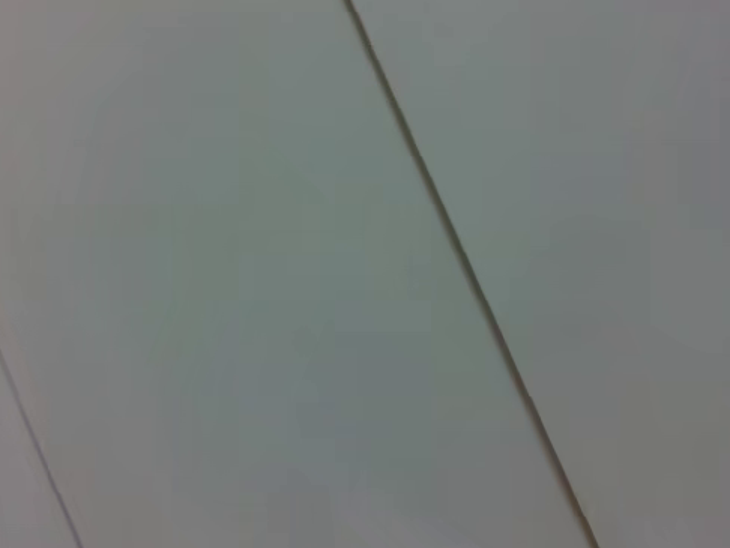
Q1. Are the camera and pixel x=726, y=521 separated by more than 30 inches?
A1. Nope.

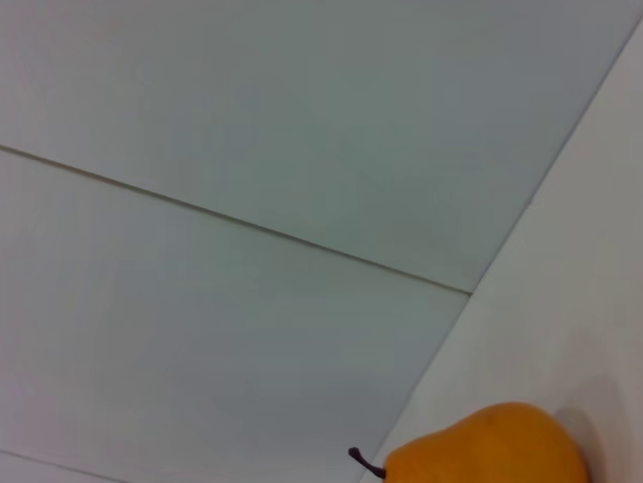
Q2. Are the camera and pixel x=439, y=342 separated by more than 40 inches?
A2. Nope.

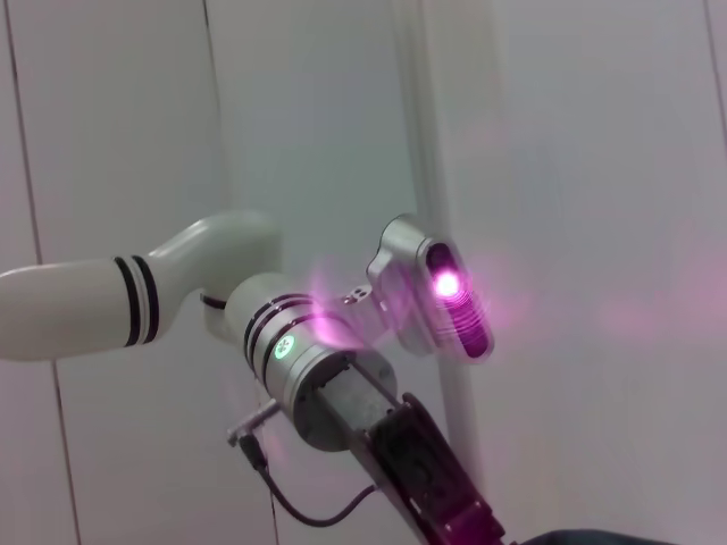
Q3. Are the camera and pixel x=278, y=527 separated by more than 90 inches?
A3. Nope.

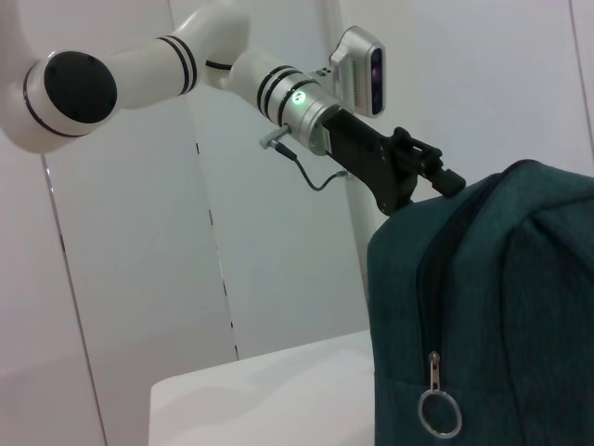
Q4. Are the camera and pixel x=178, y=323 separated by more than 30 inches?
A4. Yep.

